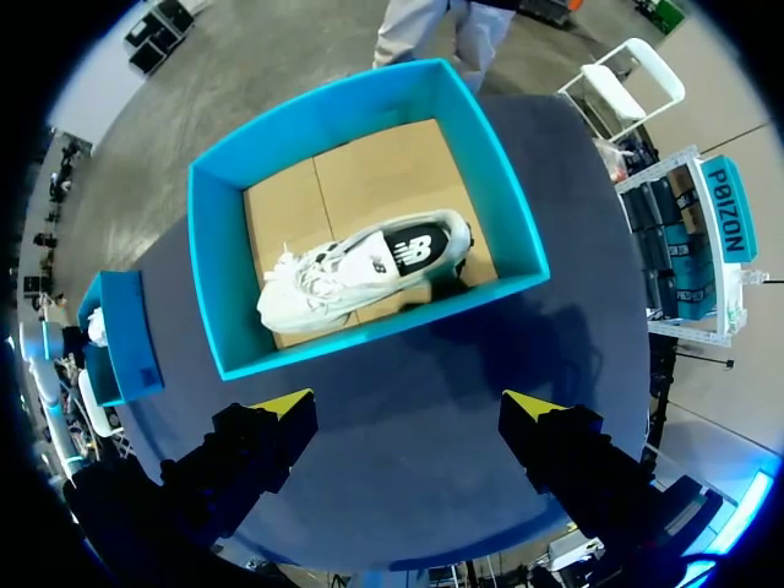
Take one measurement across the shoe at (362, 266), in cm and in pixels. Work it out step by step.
Actual span ≈ 7.5 cm
Edges: (353, 235), (373, 302)
Span in the image = sqrt((373 - 353)^2 + (302 - 235)^2) = 70 px
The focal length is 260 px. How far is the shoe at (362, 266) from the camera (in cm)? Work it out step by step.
Distance from the camera = focal length * actual span / span in the image = 260 * 7.5 / 70 = 27.9 cm
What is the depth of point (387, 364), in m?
0.367
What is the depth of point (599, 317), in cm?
35.8
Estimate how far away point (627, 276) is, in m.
0.354
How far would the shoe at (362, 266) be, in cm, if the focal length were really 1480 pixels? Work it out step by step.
Distance from the camera = focal length * actual span / span in the image = 1480 * 7.5 / 70 = 158.6 cm
